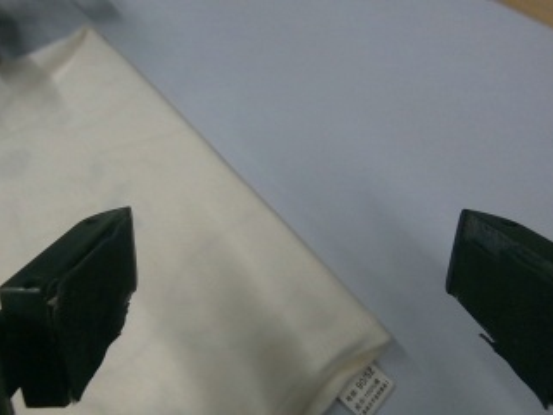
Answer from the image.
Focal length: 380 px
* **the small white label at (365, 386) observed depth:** 15 cm.
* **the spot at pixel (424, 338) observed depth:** 16 cm.
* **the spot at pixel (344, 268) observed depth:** 17 cm.
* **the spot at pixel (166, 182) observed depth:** 20 cm.
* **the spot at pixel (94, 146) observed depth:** 21 cm.
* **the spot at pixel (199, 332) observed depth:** 16 cm.
